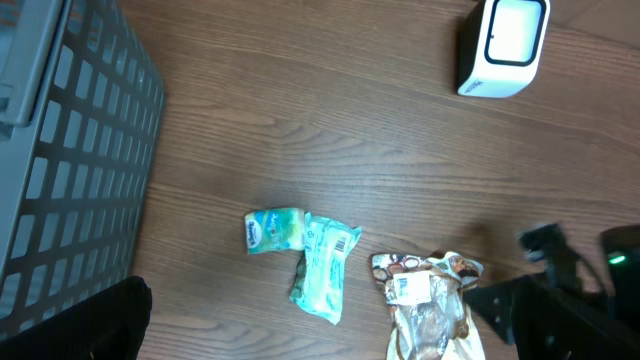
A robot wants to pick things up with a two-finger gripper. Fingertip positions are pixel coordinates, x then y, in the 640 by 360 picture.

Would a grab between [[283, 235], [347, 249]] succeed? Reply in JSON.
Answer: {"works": false, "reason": "too_narrow"}

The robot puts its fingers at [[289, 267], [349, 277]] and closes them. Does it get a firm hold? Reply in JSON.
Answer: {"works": true}

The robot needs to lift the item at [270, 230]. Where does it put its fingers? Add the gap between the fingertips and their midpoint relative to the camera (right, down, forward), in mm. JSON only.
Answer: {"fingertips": [[289, 256], [353, 272]], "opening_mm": 89, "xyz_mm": [0, 113, 438]}

